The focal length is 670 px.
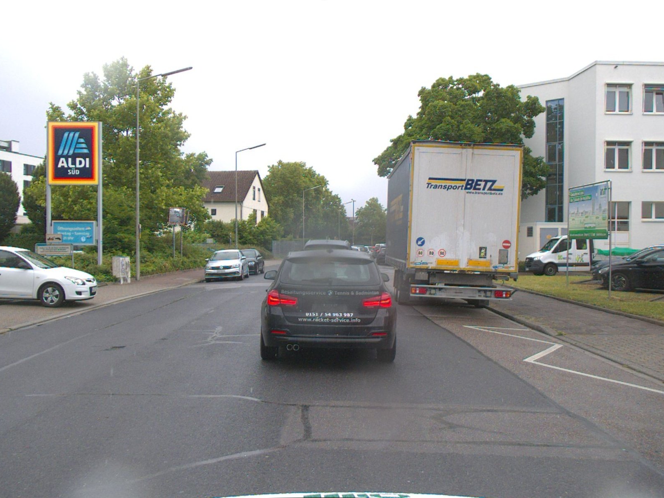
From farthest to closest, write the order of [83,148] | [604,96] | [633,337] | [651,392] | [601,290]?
[604,96] > [83,148] > [601,290] > [633,337] > [651,392]

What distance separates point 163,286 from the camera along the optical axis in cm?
2727

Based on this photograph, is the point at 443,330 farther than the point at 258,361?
Yes

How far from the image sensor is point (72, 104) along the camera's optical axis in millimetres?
37210

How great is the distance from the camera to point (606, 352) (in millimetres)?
10624

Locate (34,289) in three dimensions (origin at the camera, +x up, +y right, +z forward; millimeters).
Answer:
(-993, -7750, 17321)

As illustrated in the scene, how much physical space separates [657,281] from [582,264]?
55.8ft

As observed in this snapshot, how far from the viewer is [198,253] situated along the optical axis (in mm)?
49924

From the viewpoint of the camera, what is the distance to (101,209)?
33.6 metres

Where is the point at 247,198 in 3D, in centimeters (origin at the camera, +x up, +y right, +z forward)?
(567, -1003, 7906)

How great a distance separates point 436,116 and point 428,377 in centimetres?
4073

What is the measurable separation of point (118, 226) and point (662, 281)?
24808 millimetres

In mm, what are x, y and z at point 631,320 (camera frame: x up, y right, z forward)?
(-1408, 6152, 13904)

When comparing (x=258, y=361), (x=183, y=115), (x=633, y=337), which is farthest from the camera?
(x=183, y=115)

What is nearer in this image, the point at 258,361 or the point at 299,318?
the point at 299,318

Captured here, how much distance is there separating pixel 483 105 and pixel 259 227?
34863 mm

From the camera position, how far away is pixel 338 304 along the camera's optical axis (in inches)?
316

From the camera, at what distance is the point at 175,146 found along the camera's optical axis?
39.4 m

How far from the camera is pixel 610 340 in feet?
38.2

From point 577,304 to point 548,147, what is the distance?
135 feet

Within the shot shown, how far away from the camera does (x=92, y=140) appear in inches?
1069

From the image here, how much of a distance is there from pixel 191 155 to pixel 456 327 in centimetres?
2962

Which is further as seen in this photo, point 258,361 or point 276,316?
point 258,361
